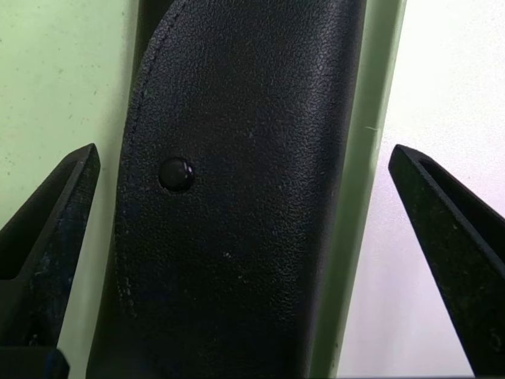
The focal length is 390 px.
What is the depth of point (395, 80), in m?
0.148
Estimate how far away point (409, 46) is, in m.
0.147
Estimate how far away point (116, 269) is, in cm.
11.3
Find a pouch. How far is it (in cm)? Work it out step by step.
Pixel: (229, 194)
Endpoints: (121, 151), (339, 181)
Apparent size = √((339 − 121)² + (181 − 151)²) = 220 px
True size ≈ 6.3 cm
Depth = focal length × true size ÷ apparent size = 390 × 6.3 ÷ 220 = 11.2 cm
